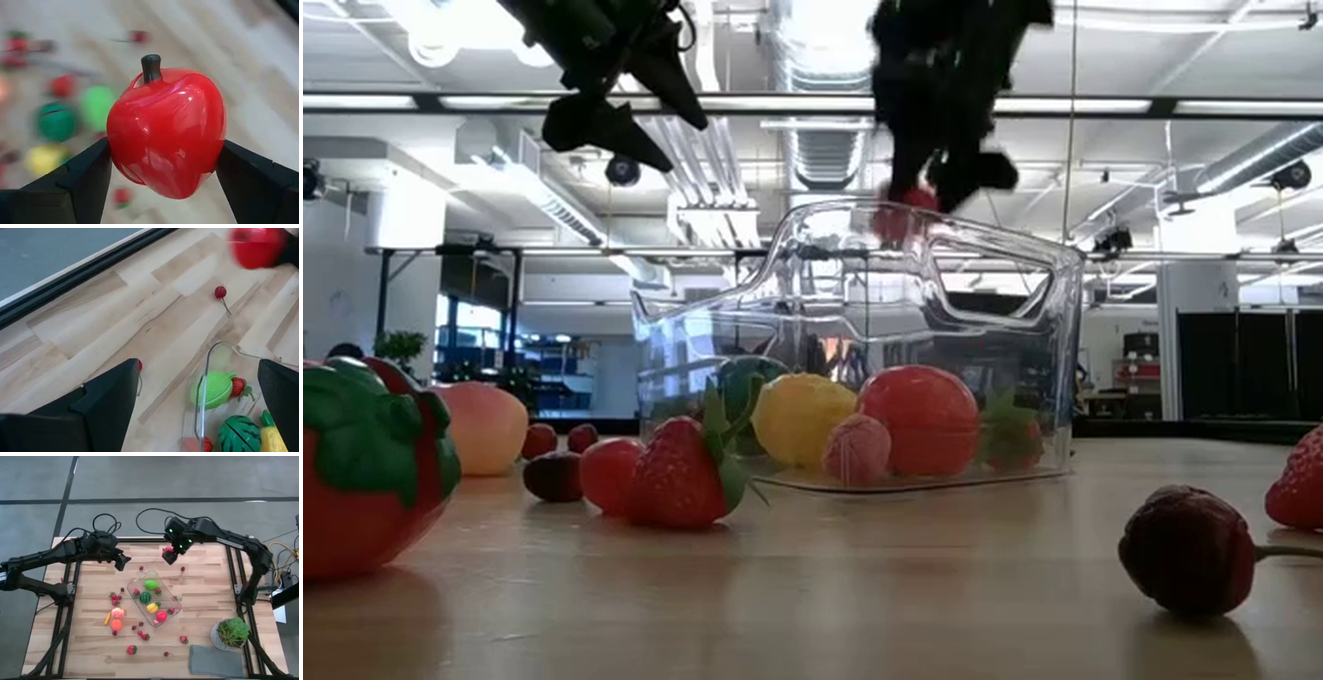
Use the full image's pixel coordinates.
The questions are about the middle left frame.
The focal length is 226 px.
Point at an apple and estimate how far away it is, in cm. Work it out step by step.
Position in the image: (256, 241)
Edges: (229, 241), (286, 241)
Size in pixels = 286 - 229 = 57 px
Physical size: about 5.8 cm
Depth = focal length * physical size / size in pixels = 226 * 5.8 / 57 = 23.0 cm
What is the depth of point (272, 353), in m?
0.446
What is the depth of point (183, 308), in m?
0.430
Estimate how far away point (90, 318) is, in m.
0.367
